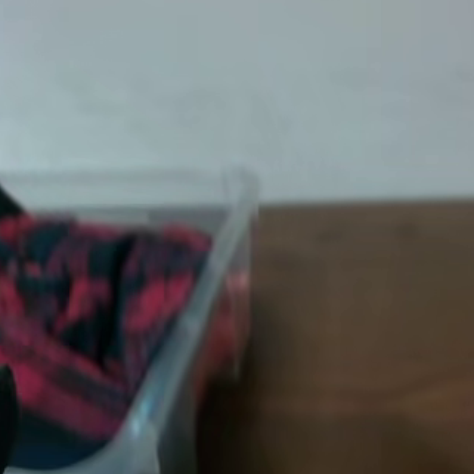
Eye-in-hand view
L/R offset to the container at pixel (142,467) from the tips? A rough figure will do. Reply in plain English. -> Taken left-right from the claw, the container at pixel (142,467) is located 3cm left.
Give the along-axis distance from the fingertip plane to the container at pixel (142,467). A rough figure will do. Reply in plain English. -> In the gripper's forward direction, the gap from the tips to the container at pixel (142,467) measures 3cm.
